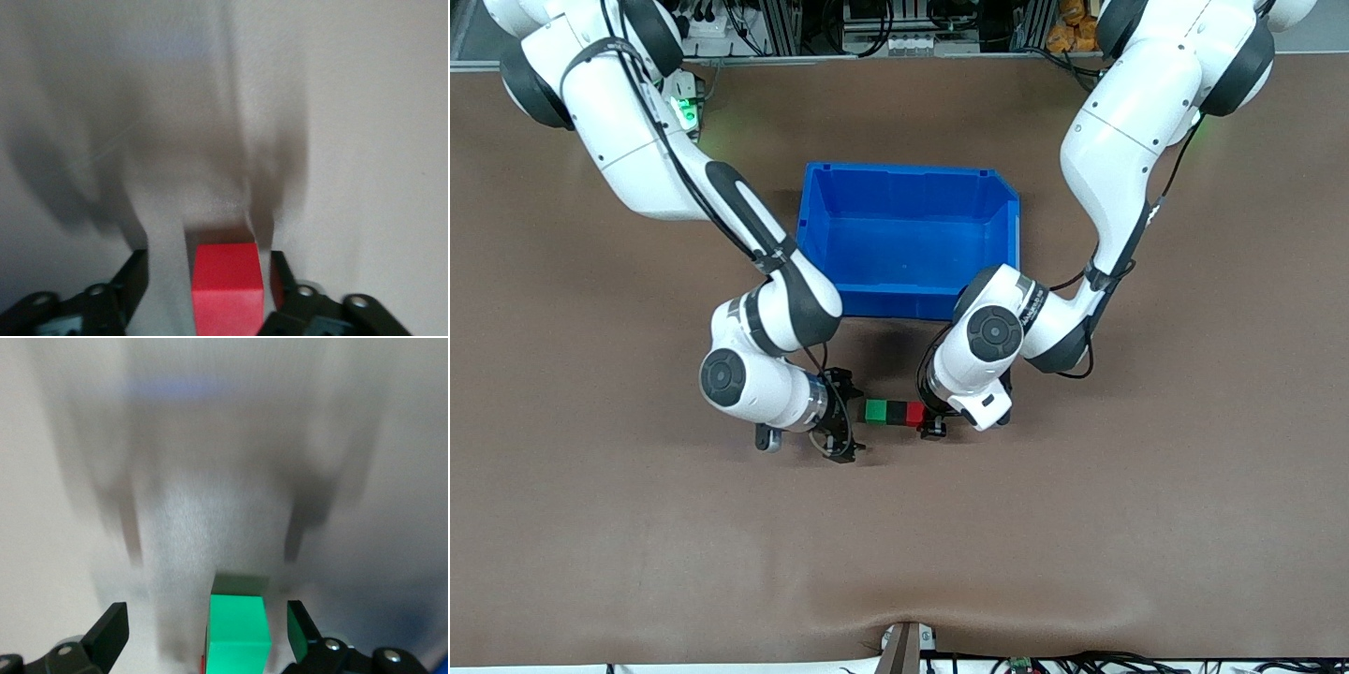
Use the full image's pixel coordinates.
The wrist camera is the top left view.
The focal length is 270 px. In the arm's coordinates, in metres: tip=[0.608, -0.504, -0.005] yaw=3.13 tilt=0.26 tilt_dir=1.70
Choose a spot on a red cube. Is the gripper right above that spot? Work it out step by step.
Red cube: pixel (227, 287)
Where the gripper would land: (209, 273)
Error right in the image ≈ 0.010 m
Error up in the image ≈ 0.019 m (as if seen from straight overhead; perspective puts the point's pixel below the landing spot)
Image right, in the arm's axes = (cos(yaw), sin(yaw)) = (cos(3.13), sin(3.13)) = (-1.000, 0.012)
Image up, in the arm's axes = (-sin(yaw), cos(yaw)) = (-0.012, -1.000)
Move = error right × image right + error up × image up = 0.010 × (-1.000, 0.012) + 0.019 × (-0.012, -1.000) = (-0.010, -0.019) m
Goal = tip + move = (0.608, -0.504) + (-0.010, -0.019) = (0.598, -0.523) m
Distance to move = √((-0.010)² + (-0.019)²) = 0.021 m
Lined up (within 0.02 m)? 0.021 ≥ 0.02, so no
